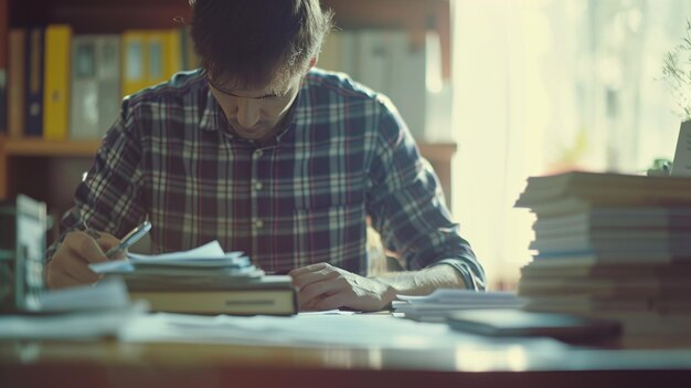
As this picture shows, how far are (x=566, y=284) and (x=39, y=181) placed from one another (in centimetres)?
197

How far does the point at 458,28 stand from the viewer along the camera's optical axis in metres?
2.98

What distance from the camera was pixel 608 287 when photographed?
3.15ft

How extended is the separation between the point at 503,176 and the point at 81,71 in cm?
137

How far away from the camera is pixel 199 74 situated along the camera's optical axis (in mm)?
1845

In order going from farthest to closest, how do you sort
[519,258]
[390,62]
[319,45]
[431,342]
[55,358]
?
[519,258] → [390,62] → [319,45] → [431,342] → [55,358]

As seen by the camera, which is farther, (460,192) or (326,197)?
(460,192)

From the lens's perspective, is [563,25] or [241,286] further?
[563,25]

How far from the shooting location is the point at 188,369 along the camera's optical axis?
2.06 ft

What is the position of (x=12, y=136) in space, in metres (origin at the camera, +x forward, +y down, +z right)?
(2.42, -0.15, -0.89)

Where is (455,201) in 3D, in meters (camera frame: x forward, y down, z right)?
(2.97, 0.03, 0.36)

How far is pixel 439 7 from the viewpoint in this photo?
249cm

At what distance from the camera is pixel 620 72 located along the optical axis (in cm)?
300

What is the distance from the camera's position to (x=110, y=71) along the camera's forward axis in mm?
2453

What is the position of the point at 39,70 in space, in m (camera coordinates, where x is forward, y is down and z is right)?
(2.44, -0.33, -0.82)

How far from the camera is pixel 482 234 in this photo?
2.97 m

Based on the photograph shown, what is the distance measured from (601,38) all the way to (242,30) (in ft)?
6.00

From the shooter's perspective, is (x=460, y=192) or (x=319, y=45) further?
(x=460, y=192)

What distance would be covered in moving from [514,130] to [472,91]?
0.19m

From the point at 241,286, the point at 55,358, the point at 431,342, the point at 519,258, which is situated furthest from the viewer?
the point at 519,258

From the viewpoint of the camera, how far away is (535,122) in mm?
3014

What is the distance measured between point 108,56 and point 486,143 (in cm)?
124
